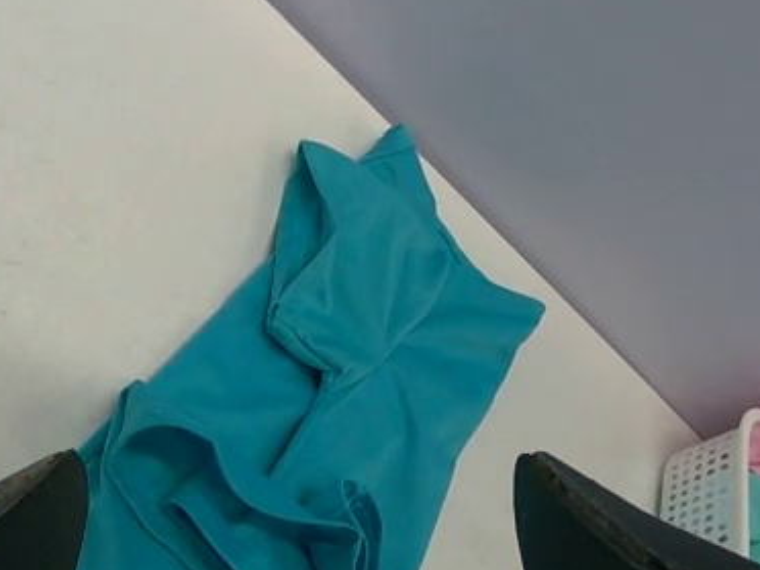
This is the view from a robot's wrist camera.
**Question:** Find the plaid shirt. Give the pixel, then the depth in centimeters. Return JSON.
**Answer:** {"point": null, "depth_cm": null}

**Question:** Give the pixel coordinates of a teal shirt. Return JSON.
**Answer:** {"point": [362, 346]}

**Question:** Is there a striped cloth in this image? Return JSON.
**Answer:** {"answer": false}

